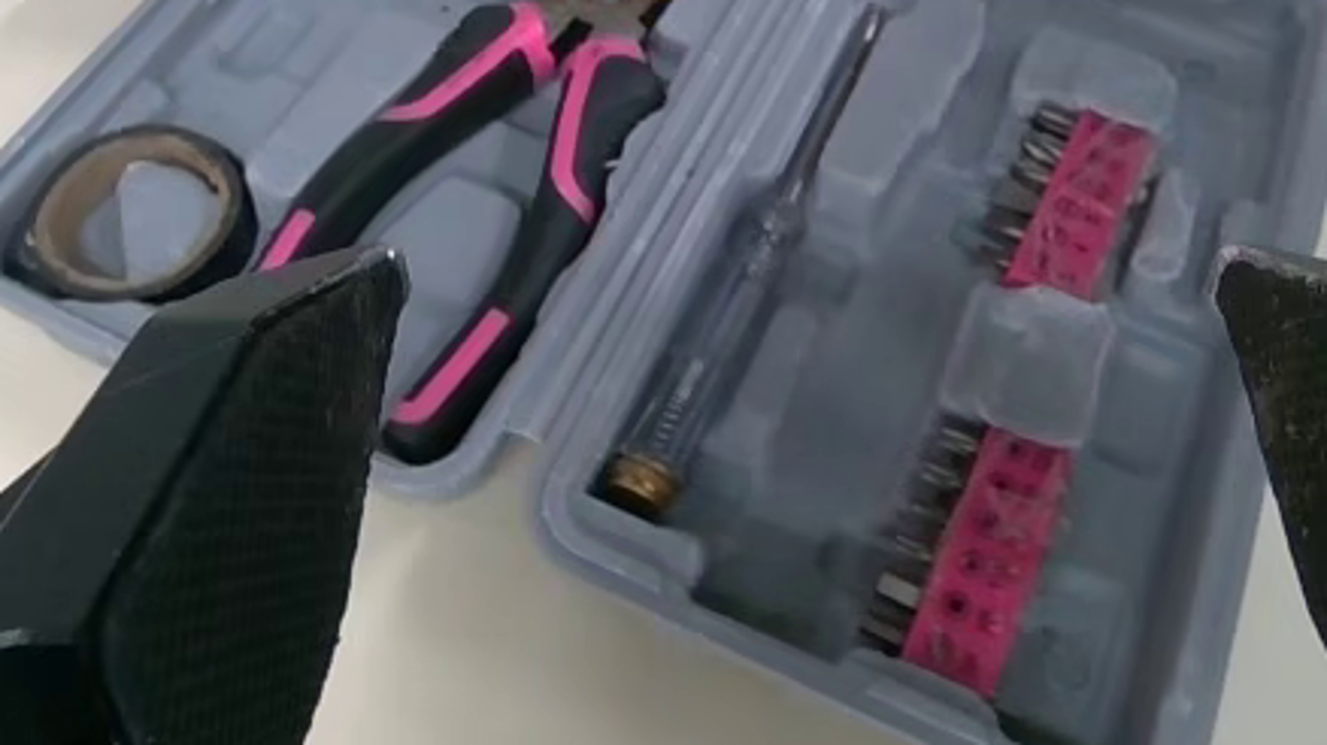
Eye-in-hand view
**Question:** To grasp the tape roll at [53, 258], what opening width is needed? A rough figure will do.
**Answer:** Looks like 4 cm.

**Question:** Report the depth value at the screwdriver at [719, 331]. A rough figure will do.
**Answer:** Maybe 24 cm.

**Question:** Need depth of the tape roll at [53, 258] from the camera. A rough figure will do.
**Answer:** The camera is 23 cm from the tape roll at [53, 258].

